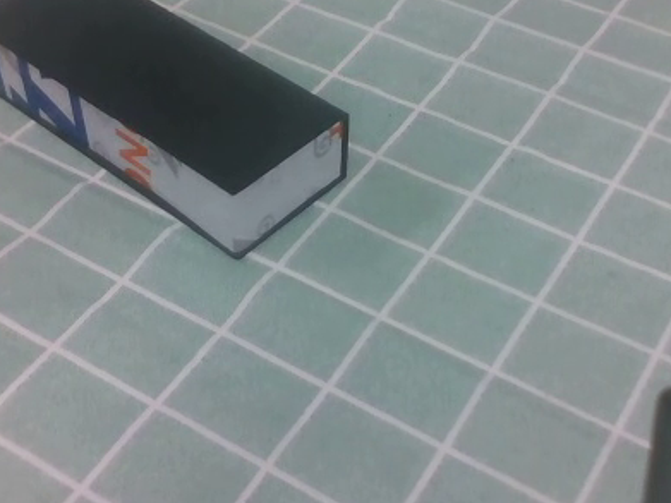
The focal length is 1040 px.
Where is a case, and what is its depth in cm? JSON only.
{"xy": [157, 102], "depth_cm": 43.4}
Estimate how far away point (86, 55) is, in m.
0.45
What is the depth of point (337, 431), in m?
0.37
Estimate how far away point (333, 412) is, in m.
0.38
